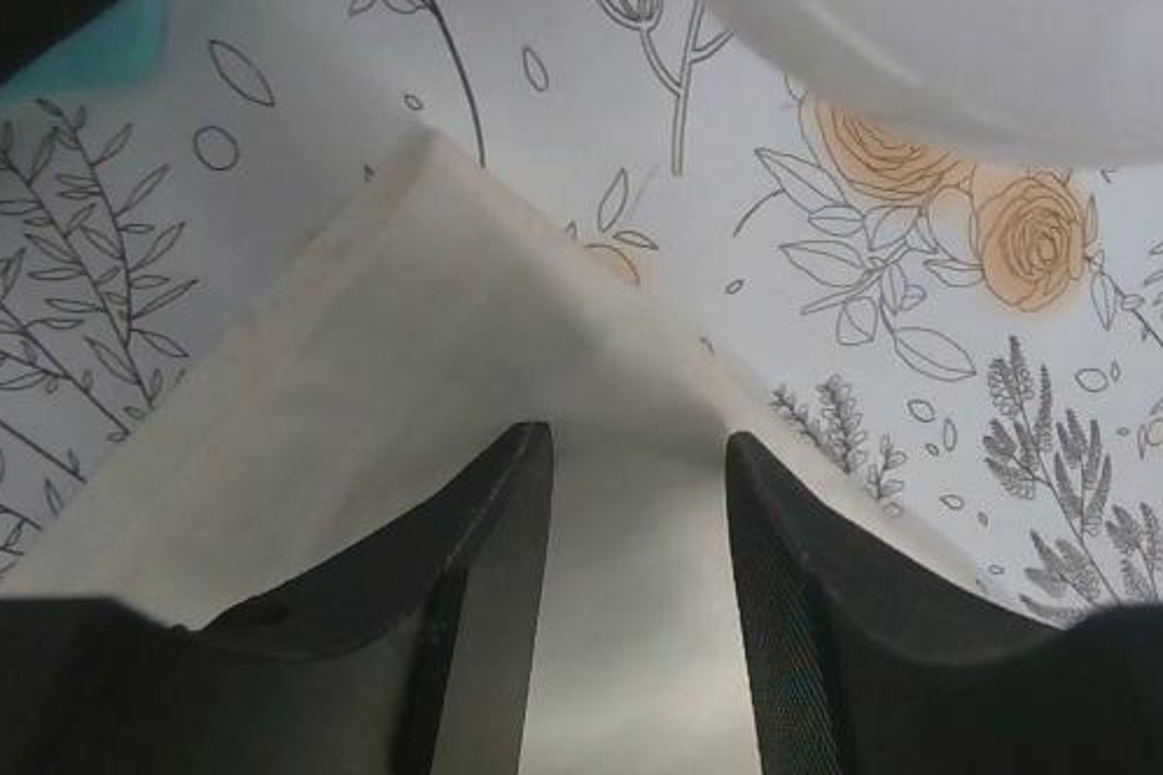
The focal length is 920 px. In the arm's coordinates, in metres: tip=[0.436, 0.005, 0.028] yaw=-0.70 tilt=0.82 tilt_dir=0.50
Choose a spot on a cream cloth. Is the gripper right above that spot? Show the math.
Cream cloth: pixel (442, 318)
Spot straight below the gripper: (616, 440)
Offset right in the image ≈ -0.029 m
Offset up in the image ≈ 0.022 m
Image right, in the arm's axes = (cos(yaw), sin(yaw)) = (cos(-0.70), sin(-0.70)) = (0.765, -0.644)
Image up, in the arm's axes = (-sin(yaw), cos(yaw)) = (0.644, 0.765)
Move = offset right × image right + offset up × image up = -0.029 × (0.765, -0.644) + 0.022 × (0.644, 0.765) = (-0.008, 0.036) m
Target = tip + move = (0.436, 0.005) + (-0.008, 0.036) = (0.428, 0.041) m
Length of the move = √((-0.008)² + 0.036²) = 0.037 m
Lined up (within 0.02 m)? 0.037 ≥ 0.02, so no
